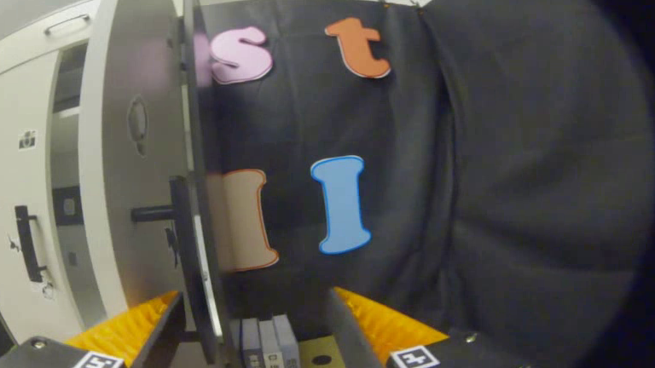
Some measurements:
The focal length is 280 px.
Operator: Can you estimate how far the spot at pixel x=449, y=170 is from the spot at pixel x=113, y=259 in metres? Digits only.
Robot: 0.941
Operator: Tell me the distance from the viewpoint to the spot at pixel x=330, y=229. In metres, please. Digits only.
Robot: 0.785
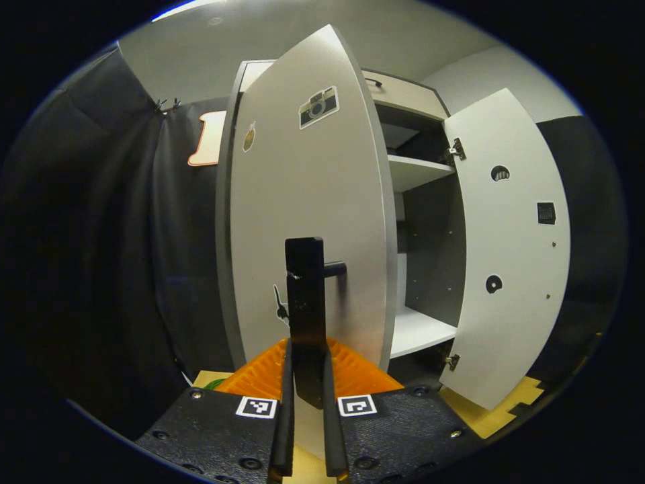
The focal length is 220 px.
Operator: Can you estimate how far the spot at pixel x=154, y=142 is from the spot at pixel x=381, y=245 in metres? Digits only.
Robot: 0.951
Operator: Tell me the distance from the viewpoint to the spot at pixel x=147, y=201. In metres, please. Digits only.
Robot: 0.581
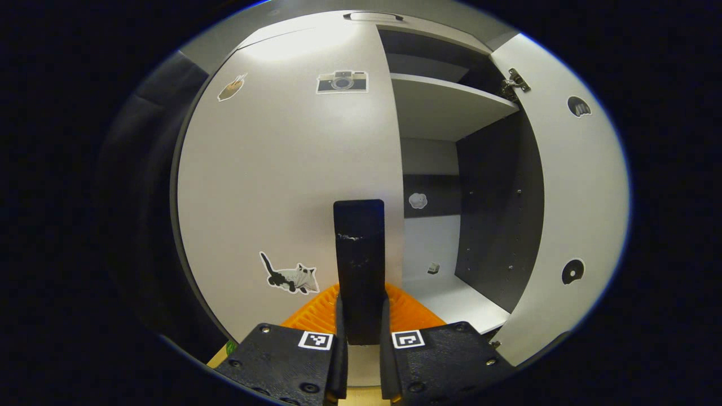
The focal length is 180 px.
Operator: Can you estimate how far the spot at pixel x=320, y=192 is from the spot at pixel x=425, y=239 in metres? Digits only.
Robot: 0.390
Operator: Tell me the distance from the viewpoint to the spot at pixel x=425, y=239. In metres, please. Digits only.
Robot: 0.449
